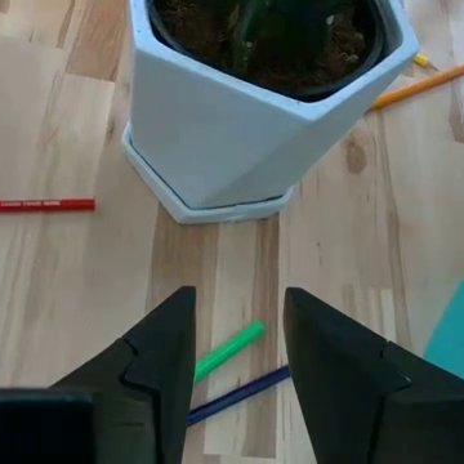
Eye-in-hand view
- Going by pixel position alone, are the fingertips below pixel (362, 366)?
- No.
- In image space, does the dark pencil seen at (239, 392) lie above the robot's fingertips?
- No.
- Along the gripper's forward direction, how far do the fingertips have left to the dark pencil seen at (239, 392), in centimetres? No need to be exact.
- Along the tool axis, the dark pencil seen at (239, 392) sits beyond the tool tip by 11 centimetres.
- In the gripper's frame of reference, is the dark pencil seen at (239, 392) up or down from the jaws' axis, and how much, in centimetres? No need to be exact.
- In the gripper's frame, the vertical correction needed to align with the dark pencil seen at (239, 392) is 12 centimetres down.
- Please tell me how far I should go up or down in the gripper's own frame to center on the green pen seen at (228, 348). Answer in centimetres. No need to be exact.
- The up/down move of the end effector in its own frame that lines it up with the green pen seen at (228, 348) is 10 centimetres down.
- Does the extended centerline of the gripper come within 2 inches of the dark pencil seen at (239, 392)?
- No.
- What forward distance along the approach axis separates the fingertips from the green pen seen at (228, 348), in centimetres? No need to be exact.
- In the pointing direction, the distance still to close between the jaws and the green pen seen at (228, 348) is 12 centimetres.
